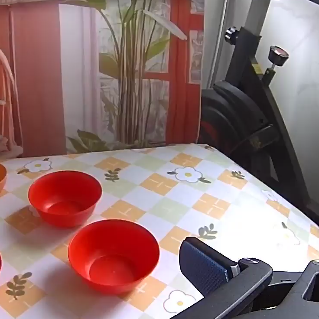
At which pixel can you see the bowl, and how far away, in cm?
(113, 256), 45.2 cm

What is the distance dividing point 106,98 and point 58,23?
0.768ft

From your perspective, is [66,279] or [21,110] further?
[21,110]

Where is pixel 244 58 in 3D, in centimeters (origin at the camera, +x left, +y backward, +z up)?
(-25.8, -88.9, 28.5)

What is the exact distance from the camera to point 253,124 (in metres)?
0.896

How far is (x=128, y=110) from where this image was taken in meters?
0.861

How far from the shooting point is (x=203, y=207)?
0.583m

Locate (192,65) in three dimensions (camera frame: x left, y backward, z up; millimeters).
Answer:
(-99, -879, 256)

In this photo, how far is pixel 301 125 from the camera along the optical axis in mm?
1087

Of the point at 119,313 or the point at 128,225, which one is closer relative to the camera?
the point at 119,313

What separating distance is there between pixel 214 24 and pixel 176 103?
0.509m

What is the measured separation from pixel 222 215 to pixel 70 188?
274mm

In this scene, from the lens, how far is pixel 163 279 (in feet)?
1.431

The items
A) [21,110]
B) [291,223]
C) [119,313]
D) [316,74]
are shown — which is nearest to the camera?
[119,313]

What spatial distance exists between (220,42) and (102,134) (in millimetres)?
686

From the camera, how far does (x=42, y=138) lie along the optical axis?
31.17 inches

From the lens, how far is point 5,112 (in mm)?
708

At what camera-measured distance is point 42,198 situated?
0.516 metres
